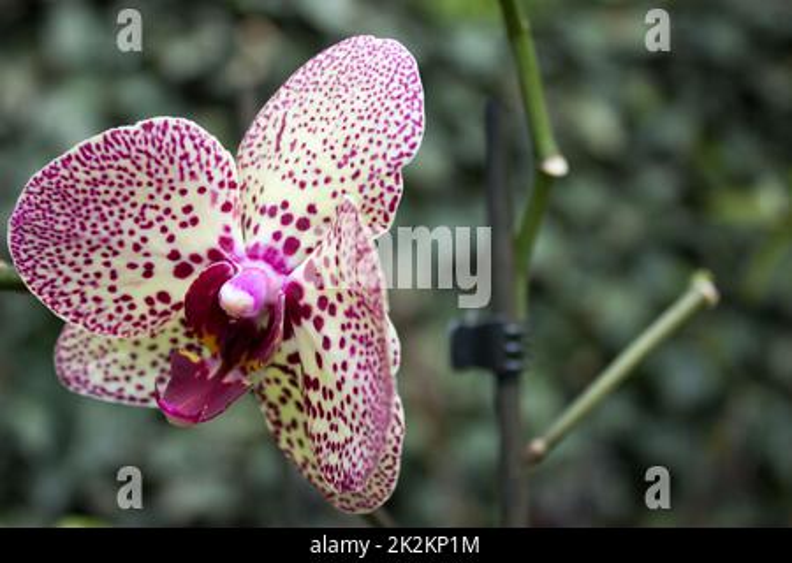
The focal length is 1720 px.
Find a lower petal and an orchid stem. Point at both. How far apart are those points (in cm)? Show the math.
Lower petal: pixel (300, 444), depth ≈ 36.4 cm
Orchid stem: pixel (627, 363), depth ≈ 41.3 cm
Offset across the image ≈ 7.7 cm
Depth offset = 41.3 - 36.4 = 4.9 cm
Total distance = √(offset across the image² + depth offset²) = √(7.7² + 4.9²) = 9.1 cm
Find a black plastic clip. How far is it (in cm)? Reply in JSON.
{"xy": [490, 345], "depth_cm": 40.7}
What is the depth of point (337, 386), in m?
0.34
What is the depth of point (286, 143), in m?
0.36
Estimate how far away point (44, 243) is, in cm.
34.8
